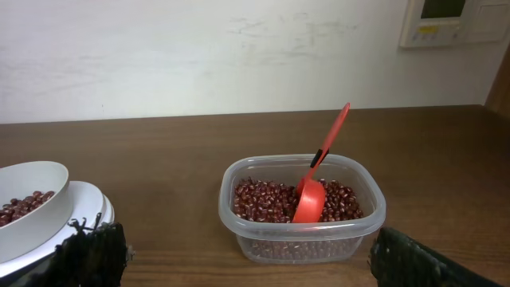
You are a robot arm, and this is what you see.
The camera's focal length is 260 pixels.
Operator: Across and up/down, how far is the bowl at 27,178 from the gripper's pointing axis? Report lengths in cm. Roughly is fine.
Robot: Left by 27 cm, down by 9 cm.
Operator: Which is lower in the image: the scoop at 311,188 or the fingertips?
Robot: The fingertips.
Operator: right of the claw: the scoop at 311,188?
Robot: Yes.
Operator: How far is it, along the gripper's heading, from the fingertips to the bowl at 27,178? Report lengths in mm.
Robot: About 186 mm.
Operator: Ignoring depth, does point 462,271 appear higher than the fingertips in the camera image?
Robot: No.
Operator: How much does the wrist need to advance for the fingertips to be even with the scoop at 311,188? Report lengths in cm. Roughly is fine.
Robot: About 16 cm.
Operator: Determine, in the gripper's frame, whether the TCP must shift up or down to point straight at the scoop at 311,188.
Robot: Down.
